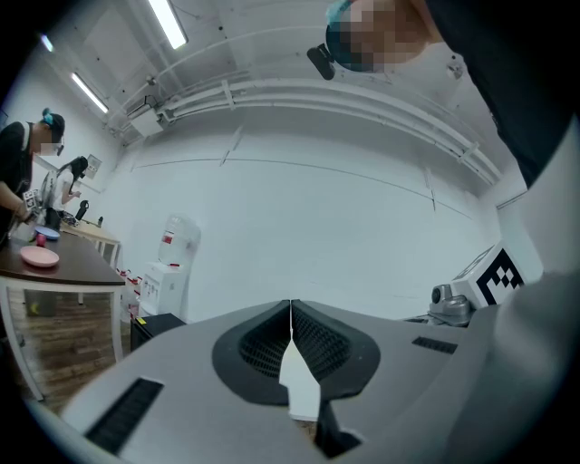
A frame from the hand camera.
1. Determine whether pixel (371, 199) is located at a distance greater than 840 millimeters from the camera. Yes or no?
yes
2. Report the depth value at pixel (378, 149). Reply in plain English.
Seen from the camera, pixel (378, 149) lies at a depth of 128.4 centimeters.
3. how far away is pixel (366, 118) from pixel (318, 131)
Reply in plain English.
The distance separating pixel (318, 131) and pixel (366, 118) is roughly 57.1 centimeters.
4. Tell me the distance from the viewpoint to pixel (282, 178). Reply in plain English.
Pixel (282, 178) lies at roughly 126.2 centimeters from the camera.
